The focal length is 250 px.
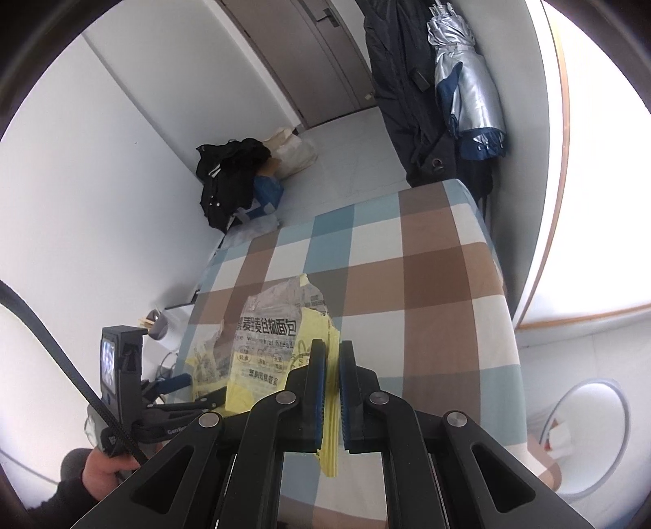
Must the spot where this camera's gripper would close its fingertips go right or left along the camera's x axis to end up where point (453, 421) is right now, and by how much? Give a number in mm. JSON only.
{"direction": "right", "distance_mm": 35}

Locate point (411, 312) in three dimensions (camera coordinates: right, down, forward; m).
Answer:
(0.071, 0.028, 0.217)

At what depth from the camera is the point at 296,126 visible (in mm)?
2158

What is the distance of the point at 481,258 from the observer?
0.21 m

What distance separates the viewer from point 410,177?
0.40m

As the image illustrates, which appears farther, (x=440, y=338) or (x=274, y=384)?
(x=440, y=338)

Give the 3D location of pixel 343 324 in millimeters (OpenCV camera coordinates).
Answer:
(11, 42, 245)

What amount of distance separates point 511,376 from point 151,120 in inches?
63.33

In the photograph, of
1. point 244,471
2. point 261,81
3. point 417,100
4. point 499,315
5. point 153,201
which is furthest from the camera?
point 261,81

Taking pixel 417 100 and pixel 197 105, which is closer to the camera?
pixel 417 100

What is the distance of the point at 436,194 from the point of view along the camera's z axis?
0.924ft

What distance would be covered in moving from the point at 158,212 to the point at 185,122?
0.62 m

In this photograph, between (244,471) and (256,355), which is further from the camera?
(256,355)

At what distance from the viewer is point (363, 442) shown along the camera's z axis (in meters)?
0.06

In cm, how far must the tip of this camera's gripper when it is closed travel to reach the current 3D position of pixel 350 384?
4.6

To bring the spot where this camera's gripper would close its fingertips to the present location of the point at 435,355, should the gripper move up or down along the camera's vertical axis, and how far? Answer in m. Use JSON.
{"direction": "down", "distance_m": 0.023}

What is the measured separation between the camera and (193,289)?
1.13 metres

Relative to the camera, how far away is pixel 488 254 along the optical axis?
207 mm

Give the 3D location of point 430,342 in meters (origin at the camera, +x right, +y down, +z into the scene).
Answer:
(0.081, 0.050, 0.194)

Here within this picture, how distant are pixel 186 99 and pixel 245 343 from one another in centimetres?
169.1

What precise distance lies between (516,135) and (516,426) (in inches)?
11.67

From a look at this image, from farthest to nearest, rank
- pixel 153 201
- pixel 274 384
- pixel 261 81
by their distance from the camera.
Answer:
pixel 261 81 > pixel 153 201 > pixel 274 384

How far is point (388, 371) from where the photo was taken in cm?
19.8

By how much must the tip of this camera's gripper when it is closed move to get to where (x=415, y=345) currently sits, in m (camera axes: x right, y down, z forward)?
(0.069, 0.017, 0.070)

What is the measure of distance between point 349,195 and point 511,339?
3.542 ft

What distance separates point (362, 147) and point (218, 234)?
3.312 ft

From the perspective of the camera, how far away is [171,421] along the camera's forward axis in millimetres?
163
